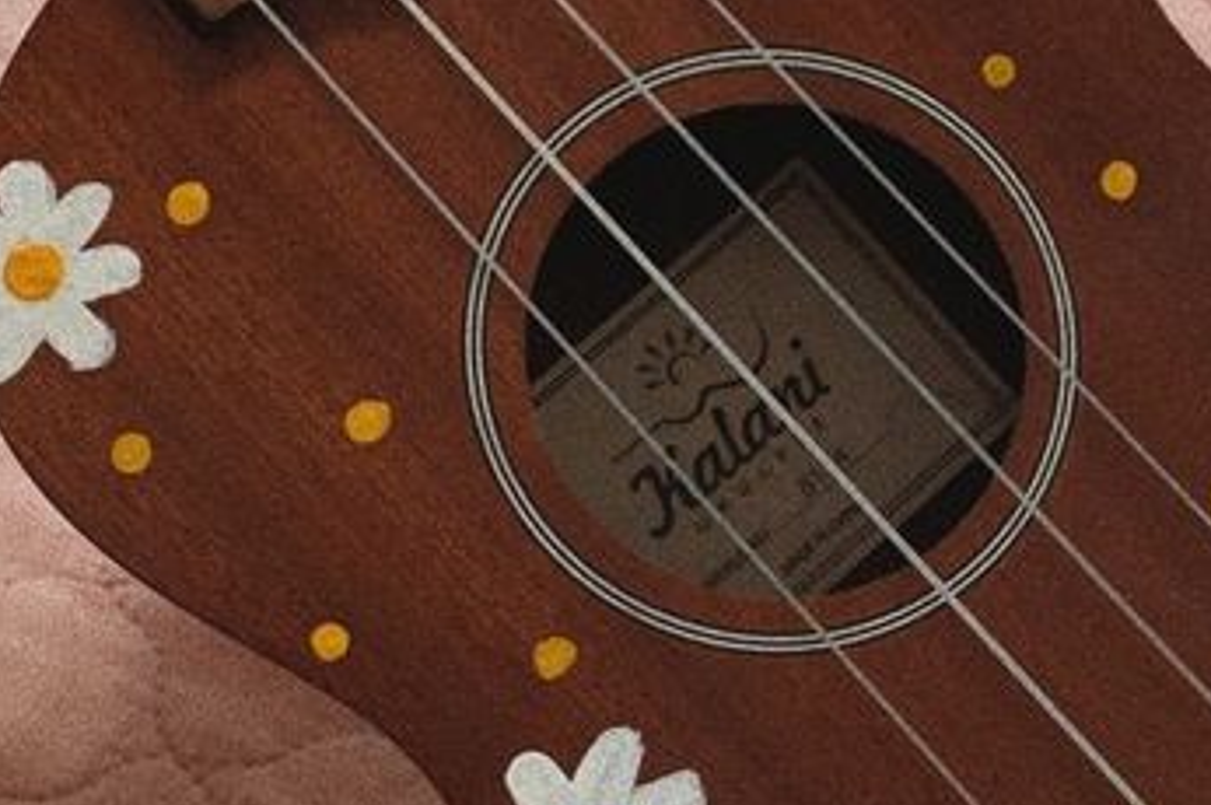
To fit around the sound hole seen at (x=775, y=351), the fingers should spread 2.1 inches.
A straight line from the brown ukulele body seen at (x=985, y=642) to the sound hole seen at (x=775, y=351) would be 1.7 inches long.
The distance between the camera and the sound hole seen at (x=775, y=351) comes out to 15.8 inches.
